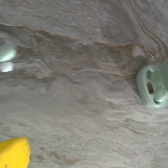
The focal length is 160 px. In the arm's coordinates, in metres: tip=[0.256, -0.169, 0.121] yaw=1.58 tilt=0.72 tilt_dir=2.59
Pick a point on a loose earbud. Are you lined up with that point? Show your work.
Loose earbud: pixel (2, 52)
Going straight down, the gripper lands at: (71, 125)
Offset right in the image ≈ -0.072 m
Offset up in the image ≈ 0.074 m
Image right, in the arm's axes = (cos(yaw), sin(yaw)) = (cos(1.58), sin(1.58)) = (-0.009, 1.000)
Image up, in the arm's axes = (-sin(yaw), cos(yaw)) = (-1.000, -0.009)
Move = offset right · image right + offset up · image up = -0.072 · (-0.009, 1.000) + 0.074 · (-1.000, -0.009) = (-0.073, -0.073) m
Goal = tip + move = (0.256, -0.169) + (-0.073, -0.073) = (0.183, -0.242) m
Distance to move = √((-0.073)² + (-0.073)²) = 0.103 m
Lined up (within 0.02 m)? 0.103 ≥ 0.02, so no
